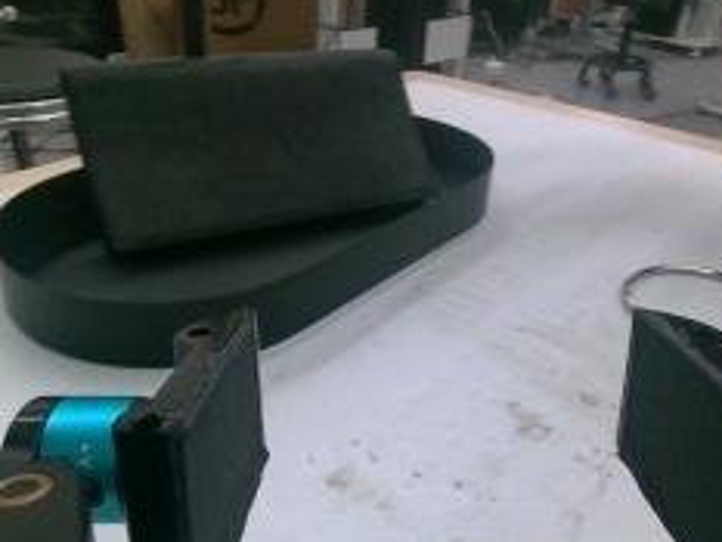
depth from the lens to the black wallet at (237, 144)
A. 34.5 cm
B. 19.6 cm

A

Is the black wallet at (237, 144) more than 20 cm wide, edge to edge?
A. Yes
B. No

B

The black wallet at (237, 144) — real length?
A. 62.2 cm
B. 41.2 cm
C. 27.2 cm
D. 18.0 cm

D

